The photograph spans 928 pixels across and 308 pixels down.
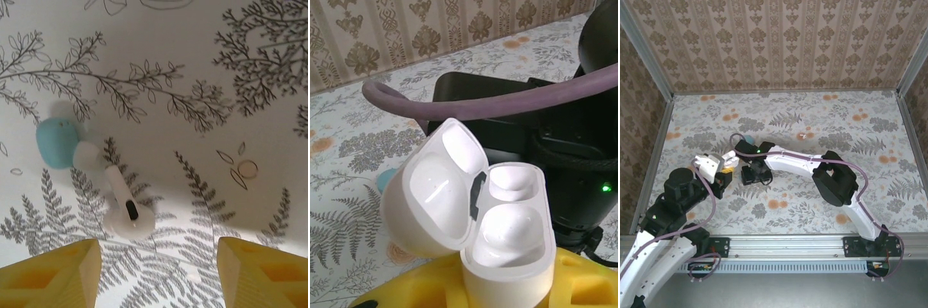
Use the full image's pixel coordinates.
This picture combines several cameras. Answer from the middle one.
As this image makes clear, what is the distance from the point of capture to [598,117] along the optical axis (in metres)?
0.14

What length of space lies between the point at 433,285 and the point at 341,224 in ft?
1.19

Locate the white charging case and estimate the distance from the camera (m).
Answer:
(508, 255), 0.068 m

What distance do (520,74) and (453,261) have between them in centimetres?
57.9

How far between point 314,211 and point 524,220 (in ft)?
1.32

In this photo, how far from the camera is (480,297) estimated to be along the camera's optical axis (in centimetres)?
6.2

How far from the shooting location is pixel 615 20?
12.9 cm

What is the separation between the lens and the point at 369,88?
129 mm

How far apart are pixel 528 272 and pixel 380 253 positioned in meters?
0.34

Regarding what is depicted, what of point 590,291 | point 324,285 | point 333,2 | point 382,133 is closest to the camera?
point 590,291

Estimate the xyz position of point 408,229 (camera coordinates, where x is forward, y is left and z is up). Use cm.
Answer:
(6.2, 1.1, -1.5)

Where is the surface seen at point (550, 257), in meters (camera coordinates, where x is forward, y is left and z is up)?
(0.061, -0.018, -0.022)

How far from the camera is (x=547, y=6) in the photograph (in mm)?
783

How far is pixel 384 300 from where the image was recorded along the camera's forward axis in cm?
6.5

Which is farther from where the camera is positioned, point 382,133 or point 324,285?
point 382,133

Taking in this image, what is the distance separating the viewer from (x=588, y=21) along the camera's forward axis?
0.15 m

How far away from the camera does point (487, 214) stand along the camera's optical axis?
75 millimetres

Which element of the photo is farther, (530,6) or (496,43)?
(530,6)
